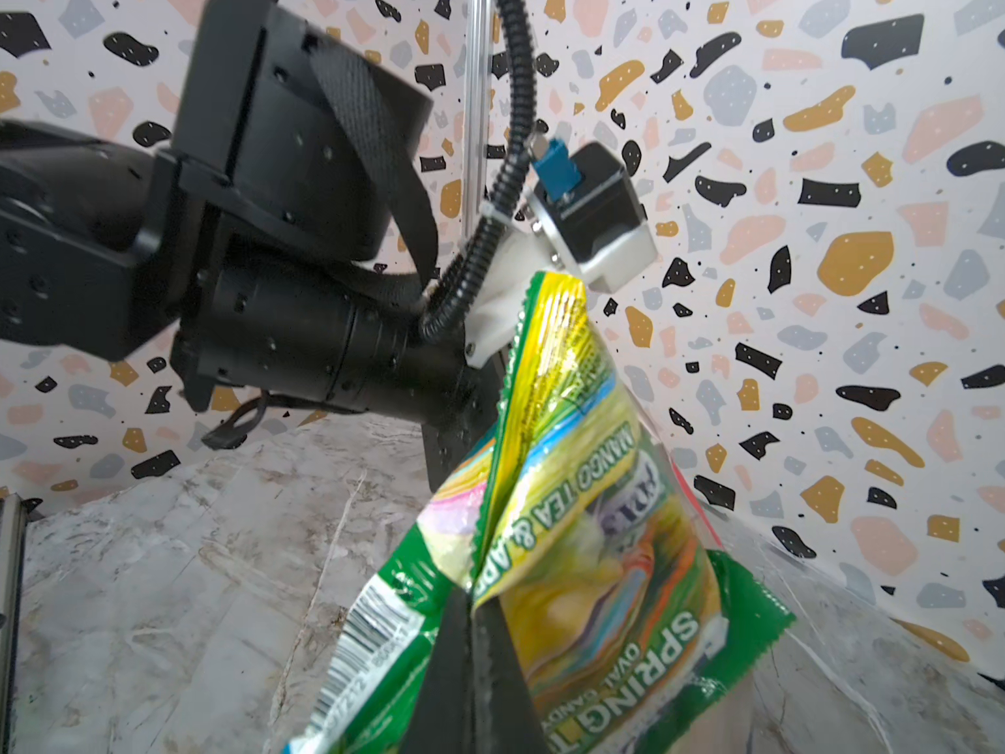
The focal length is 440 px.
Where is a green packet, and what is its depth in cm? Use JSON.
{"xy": [557, 524], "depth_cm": 9.2}
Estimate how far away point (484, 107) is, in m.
0.763
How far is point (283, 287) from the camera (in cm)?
15.0
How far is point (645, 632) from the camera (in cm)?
9.8
